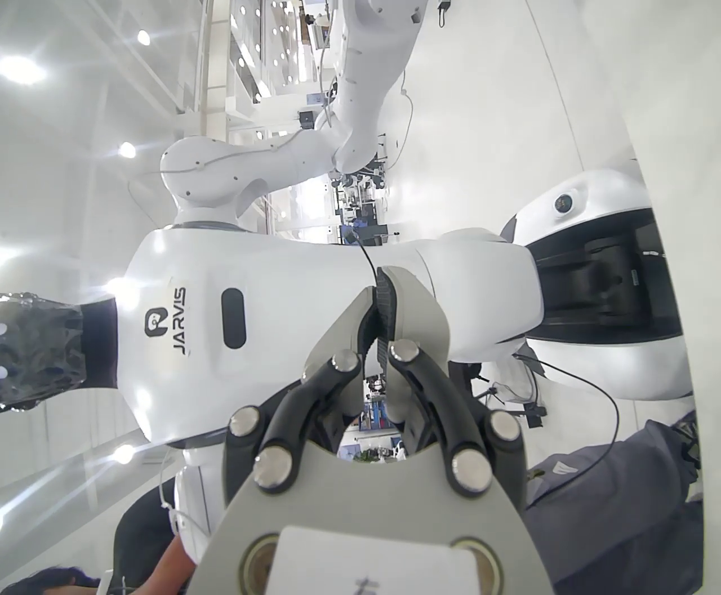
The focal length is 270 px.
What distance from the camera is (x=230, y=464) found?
0.211 feet

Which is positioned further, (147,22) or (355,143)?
(147,22)

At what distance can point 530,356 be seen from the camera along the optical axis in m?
0.90

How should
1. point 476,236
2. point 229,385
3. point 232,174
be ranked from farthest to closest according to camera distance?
point 476,236 → point 232,174 → point 229,385

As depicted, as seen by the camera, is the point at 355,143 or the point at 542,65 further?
the point at 542,65

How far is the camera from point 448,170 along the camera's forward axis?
2262mm

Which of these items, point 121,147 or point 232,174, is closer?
point 232,174

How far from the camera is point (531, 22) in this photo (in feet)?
4.05

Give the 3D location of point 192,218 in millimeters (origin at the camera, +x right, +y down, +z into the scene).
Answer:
(-258, -103, 382)

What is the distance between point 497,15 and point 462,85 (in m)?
0.46

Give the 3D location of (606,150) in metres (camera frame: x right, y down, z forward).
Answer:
(0.886, -0.516, 0.959)

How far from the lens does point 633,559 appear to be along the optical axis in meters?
0.41

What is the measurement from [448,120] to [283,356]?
8.124ft

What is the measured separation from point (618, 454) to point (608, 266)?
0.41m

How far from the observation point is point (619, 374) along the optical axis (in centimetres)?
55.7

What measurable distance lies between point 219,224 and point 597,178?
2.649 feet

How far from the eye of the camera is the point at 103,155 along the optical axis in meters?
2.86

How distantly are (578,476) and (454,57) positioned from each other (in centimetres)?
259.7

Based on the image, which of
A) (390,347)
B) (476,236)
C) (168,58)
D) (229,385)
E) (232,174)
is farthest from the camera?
(168,58)

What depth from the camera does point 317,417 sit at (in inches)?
2.85

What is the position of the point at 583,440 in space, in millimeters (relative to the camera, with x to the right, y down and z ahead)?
(878, 620, 1064)

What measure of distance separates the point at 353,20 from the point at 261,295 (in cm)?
33.2

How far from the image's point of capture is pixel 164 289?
0.29 m
